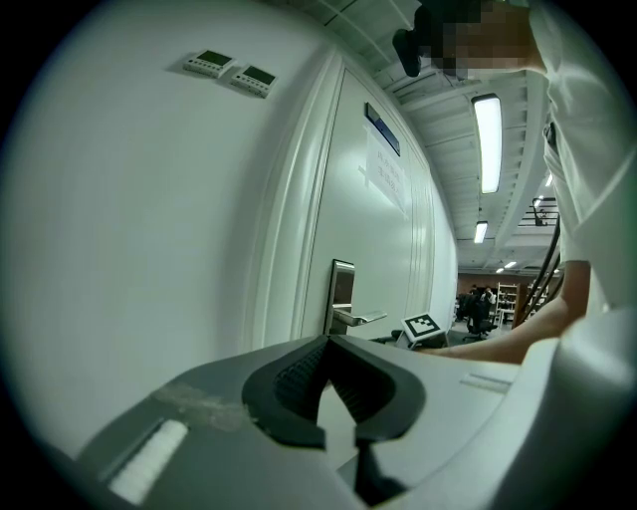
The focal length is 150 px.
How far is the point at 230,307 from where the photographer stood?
0.20 meters

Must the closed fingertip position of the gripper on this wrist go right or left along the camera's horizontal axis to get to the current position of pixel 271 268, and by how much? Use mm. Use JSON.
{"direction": "left", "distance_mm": 82}

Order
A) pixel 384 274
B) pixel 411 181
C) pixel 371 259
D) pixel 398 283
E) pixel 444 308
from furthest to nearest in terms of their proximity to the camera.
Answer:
pixel 444 308
pixel 411 181
pixel 398 283
pixel 384 274
pixel 371 259

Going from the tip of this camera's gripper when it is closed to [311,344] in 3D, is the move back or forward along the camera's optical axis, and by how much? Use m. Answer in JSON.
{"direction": "back", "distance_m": 0.018}

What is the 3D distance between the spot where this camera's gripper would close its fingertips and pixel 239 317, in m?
0.17

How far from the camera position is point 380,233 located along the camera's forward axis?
0.46 metres

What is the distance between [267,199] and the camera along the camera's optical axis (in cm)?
22.4

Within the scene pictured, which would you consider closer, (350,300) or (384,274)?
(350,300)

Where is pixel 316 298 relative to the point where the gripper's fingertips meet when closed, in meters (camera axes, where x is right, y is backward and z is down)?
(-0.018, -0.196, 0.034)

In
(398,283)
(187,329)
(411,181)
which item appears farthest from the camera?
(411,181)

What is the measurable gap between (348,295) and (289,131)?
0.38 metres

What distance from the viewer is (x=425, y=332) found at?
21.3 centimetres

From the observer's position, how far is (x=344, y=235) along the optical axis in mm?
359

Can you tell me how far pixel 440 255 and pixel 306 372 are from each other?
1581 millimetres

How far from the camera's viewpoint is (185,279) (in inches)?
6.25

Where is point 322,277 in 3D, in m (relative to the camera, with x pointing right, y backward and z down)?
(0.005, -0.318, 0.045)

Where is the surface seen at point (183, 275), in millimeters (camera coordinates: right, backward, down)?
(-181, -157, 25)

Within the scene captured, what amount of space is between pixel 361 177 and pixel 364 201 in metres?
0.07

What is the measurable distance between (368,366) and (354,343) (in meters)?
0.03

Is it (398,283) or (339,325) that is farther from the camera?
(398,283)

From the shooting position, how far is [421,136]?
40.44 inches

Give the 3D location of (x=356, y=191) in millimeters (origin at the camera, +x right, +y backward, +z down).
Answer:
(99, -388, -178)

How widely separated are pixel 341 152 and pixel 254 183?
265mm

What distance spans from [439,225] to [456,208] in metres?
1.30

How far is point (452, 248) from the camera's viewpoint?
198.4 cm

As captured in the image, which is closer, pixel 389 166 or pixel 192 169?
pixel 192 169

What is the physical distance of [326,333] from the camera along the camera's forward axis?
317mm
